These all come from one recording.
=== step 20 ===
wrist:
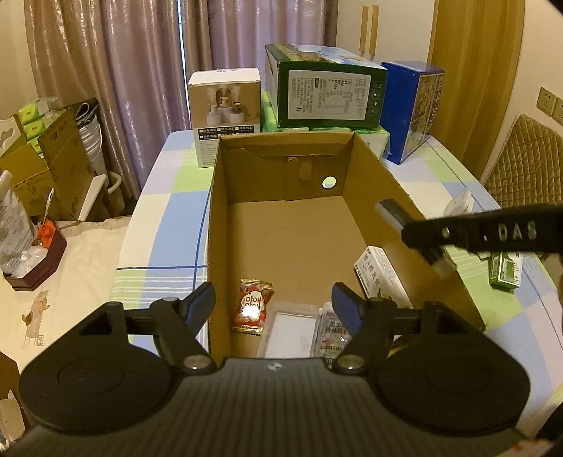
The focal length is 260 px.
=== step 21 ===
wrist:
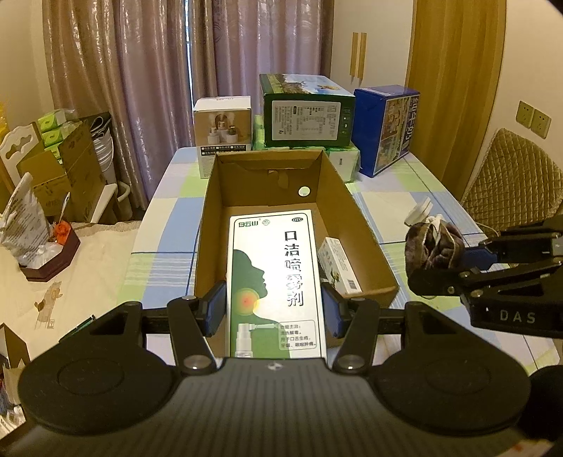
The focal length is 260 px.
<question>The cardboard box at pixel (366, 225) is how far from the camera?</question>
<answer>12.8 inches</answer>
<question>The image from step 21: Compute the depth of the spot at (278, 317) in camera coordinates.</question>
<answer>5.3 inches</answer>
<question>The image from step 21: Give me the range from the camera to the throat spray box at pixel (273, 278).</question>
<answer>5.8 inches</answer>
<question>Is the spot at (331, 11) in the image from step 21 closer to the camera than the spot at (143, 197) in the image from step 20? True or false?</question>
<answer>false</answer>
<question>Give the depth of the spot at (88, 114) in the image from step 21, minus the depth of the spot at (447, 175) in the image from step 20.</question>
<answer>30.2 inches</answer>
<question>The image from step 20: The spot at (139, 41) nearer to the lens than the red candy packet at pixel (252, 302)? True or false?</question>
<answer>false</answer>
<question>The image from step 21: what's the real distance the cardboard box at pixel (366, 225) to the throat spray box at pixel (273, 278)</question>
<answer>8.5 inches</answer>
